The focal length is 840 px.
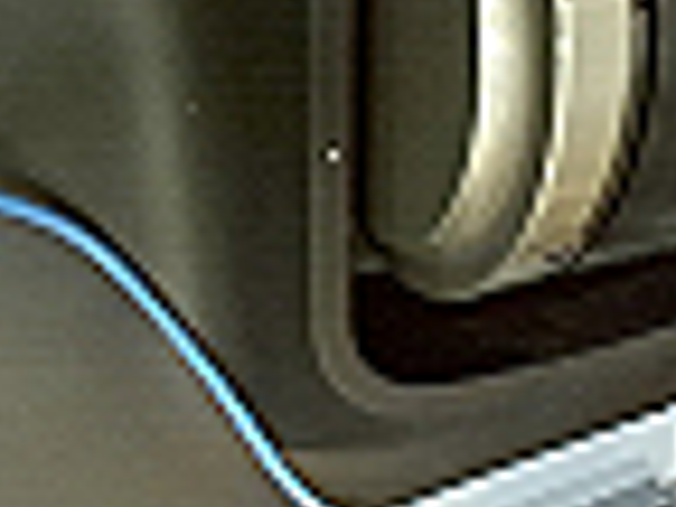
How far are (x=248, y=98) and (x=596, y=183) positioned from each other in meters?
0.087

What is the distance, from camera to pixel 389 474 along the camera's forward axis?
0.271m

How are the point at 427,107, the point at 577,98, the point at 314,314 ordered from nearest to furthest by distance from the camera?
the point at 577,98 → the point at 427,107 → the point at 314,314

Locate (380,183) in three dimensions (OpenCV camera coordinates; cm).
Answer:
(1.0, -1.7, 20.0)

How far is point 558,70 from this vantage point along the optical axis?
0.479ft

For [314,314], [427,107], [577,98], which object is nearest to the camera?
[577,98]

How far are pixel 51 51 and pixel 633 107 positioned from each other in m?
0.129

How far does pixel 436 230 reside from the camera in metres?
0.180

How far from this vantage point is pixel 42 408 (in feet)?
0.729

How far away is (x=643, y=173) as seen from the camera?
16.3 cm

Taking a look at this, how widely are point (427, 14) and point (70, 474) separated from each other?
0.149m

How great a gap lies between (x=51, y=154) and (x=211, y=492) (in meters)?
0.105

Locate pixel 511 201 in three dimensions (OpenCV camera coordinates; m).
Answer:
(0.034, -0.010, 0.164)

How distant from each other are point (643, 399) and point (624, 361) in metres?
0.056

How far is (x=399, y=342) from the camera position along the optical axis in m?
0.252

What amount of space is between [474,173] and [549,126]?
19 millimetres

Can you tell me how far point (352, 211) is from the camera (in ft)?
0.691

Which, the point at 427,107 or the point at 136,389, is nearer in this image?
the point at 427,107

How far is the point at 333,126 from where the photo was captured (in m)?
0.194

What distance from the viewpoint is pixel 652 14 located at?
5.81 inches

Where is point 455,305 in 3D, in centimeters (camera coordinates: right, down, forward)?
(3.9, 1.7, 27.9)

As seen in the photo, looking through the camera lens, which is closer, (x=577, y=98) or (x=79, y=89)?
(x=577, y=98)
